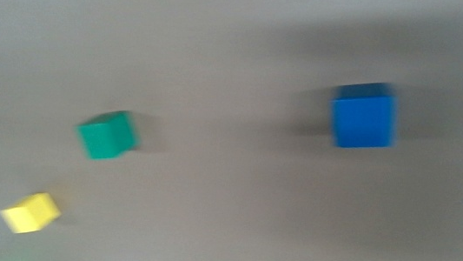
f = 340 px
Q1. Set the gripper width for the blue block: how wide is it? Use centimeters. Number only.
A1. 5.6

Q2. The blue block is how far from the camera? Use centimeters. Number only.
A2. 30.7

